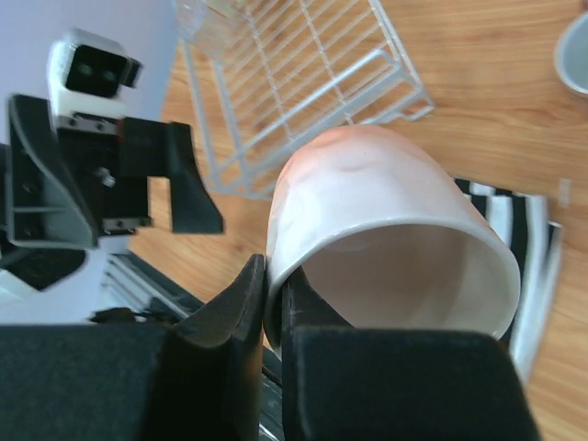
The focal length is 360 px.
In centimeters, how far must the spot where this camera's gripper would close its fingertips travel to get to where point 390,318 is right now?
5.8

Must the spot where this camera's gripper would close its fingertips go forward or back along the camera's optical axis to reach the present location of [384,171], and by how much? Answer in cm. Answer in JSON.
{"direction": "back", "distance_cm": 2.8}

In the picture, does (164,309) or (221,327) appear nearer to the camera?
(221,327)

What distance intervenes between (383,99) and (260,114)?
213mm

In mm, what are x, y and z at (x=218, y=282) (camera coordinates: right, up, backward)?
(-122, -107, -594)

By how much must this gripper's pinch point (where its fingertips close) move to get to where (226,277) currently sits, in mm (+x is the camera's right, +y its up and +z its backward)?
(-99, -78, -433)

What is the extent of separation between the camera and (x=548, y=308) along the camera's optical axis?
0.316m

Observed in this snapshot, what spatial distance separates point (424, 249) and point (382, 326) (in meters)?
0.040

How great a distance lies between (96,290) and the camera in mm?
837

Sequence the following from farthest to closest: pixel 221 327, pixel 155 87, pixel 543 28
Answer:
pixel 155 87, pixel 543 28, pixel 221 327

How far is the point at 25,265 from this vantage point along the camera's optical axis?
0.340 meters

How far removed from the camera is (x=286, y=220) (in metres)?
0.125

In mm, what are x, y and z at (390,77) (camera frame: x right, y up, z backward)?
(91, 129, -325)

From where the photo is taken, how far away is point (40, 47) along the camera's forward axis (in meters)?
0.632

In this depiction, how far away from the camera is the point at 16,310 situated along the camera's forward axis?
722 mm

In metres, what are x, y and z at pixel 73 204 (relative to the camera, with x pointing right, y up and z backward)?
(-0.132, 0.008, -0.214)

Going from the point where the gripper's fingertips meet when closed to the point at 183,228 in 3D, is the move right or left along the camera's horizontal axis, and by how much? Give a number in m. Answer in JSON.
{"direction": "left", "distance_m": 0.086}

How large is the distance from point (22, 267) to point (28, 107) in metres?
0.181

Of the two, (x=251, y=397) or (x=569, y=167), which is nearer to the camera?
(x=251, y=397)

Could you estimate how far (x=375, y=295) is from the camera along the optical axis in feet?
0.547

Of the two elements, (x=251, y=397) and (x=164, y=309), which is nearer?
(x=251, y=397)

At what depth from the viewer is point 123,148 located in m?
0.293

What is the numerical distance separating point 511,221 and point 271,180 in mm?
323

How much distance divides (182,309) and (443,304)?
1.885 ft

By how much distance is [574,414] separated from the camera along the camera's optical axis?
0.980 feet

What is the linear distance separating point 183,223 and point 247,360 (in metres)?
0.254

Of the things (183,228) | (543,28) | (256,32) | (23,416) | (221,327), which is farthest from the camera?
(256,32)
